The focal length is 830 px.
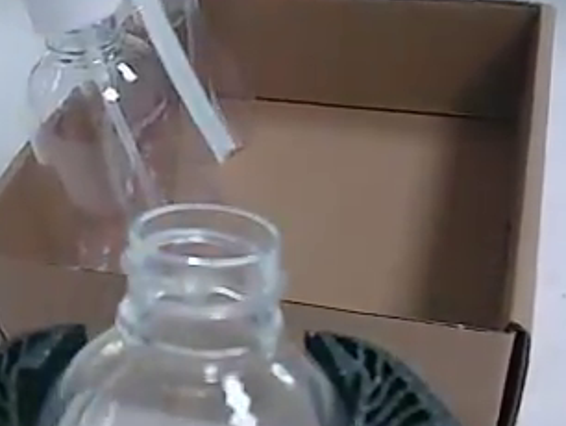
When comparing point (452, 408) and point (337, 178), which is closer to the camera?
point (452, 408)

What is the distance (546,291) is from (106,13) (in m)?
0.16

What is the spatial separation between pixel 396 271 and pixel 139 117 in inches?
4.24

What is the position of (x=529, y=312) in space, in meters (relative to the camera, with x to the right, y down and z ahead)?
(0.058, 0.023, 0.203)

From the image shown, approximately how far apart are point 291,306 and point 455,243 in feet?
0.32

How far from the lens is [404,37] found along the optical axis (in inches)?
12.73

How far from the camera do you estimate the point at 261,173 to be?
326 mm

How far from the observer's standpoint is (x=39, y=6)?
0.20 meters

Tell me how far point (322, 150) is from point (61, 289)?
0.453 feet

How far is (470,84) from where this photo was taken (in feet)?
1.08

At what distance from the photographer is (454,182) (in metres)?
0.32

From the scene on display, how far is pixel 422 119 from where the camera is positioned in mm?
344

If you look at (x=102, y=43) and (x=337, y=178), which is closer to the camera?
(x=102, y=43)

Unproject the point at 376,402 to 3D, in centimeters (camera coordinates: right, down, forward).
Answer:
(1.3, 2.6, 11.5)

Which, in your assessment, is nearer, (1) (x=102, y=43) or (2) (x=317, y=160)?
(1) (x=102, y=43)

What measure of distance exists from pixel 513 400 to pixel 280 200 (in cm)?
12.8

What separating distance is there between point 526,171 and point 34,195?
0.15 metres

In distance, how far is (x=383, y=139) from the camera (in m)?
0.34

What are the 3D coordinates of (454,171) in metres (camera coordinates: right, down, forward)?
(0.064, -0.016, 0.319)

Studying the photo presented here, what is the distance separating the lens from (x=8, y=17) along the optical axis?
0.43 meters

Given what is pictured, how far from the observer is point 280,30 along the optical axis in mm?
337
